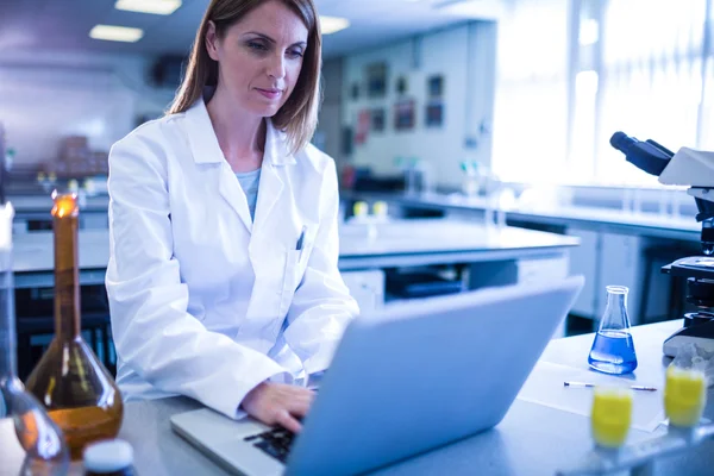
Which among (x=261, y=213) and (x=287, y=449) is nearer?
(x=287, y=449)

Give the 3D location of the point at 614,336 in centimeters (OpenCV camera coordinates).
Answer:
(52, 20, 129)

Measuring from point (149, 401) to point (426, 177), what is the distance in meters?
6.42

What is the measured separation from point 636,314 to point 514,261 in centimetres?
186

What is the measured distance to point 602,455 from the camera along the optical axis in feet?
2.16

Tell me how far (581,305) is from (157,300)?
164 inches

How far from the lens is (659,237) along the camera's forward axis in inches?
160

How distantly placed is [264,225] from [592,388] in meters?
0.75

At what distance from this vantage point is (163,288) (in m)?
1.16

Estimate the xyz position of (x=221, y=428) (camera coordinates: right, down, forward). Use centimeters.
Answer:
(-19, 27, 91)

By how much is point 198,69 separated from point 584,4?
192 inches

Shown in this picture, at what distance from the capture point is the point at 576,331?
193 inches

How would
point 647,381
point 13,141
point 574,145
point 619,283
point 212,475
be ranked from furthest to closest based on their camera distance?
point 13,141
point 574,145
point 619,283
point 647,381
point 212,475

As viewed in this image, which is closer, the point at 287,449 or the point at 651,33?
the point at 287,449

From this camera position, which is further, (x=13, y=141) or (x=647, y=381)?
(x=13, y=141)

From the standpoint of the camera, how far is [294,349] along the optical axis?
4.62 feet

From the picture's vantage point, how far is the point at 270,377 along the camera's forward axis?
3.50ft

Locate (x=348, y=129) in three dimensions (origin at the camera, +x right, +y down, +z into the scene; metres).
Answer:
(-0.13, -1.57, 9.19)

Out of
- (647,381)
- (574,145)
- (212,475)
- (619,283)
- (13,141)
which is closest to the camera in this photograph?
(212,475)

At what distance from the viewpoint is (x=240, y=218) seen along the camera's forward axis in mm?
1388

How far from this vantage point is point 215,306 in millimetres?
1374

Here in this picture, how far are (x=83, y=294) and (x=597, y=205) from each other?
443cm

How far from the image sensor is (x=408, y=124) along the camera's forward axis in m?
7.71
